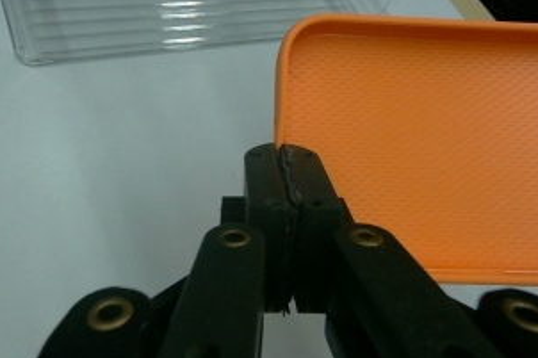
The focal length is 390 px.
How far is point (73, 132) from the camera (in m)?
0.19
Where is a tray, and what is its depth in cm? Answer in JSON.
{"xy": [455, 114], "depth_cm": 10.0}
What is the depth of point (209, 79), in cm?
23.4
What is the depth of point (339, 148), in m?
0.10
